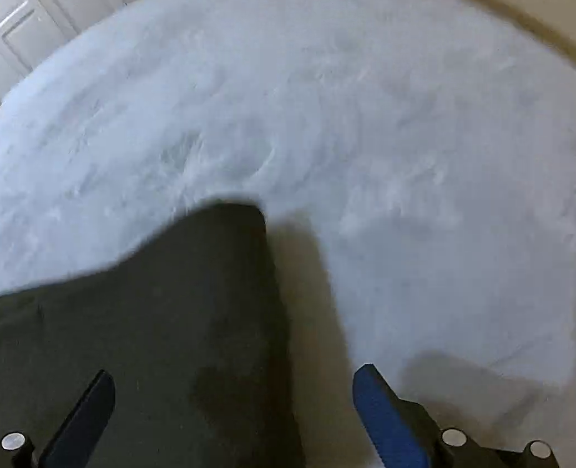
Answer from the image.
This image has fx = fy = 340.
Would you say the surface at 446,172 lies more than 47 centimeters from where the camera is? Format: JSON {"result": false}
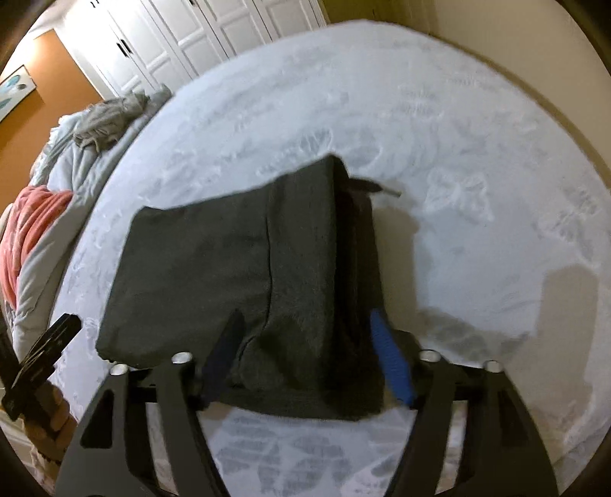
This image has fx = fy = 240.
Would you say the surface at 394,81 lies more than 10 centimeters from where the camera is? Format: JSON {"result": true}
